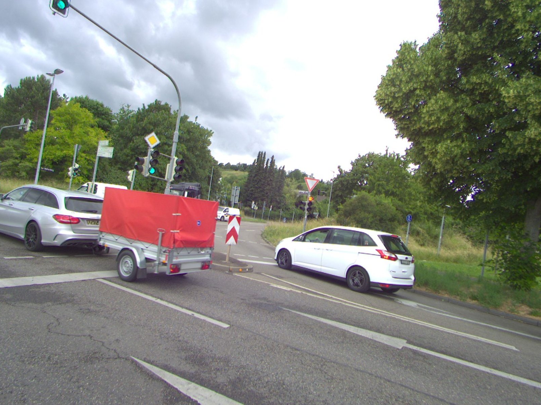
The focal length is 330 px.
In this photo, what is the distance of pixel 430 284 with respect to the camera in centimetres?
1103

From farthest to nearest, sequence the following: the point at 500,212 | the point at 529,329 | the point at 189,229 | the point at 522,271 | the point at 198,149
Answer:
the point at 198,149
the point at 500,212
the point at 522,271
the point at 529,329
the point at 189,229

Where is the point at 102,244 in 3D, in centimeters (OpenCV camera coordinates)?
(-370, 90, 716)

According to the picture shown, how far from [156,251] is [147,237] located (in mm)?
303

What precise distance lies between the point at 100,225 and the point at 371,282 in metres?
6.61

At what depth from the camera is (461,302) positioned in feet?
31.7

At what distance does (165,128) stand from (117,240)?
52372 millimetres

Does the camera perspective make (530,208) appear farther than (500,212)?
No

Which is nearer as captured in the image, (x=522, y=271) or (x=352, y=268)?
(x=352, y=268)

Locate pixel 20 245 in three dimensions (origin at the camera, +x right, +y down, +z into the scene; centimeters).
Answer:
(-599, 99, 768)

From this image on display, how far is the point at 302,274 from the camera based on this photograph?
10.2 meters

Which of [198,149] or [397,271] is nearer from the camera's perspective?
[397,271]

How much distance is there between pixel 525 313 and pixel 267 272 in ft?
22.4

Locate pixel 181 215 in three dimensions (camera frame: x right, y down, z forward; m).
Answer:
(-1.51, 0.22, 5.54)

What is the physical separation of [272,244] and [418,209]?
60.4ft

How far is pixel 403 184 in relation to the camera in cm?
3399

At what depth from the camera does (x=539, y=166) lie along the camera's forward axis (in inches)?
411

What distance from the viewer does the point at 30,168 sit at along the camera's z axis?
1689 inches

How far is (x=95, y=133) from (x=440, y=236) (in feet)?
155

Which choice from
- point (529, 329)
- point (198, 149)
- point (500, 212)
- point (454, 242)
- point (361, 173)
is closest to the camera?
point (529, 329)

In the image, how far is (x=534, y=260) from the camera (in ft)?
32.9

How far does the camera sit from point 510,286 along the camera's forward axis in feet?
35.6

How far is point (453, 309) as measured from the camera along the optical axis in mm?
8698
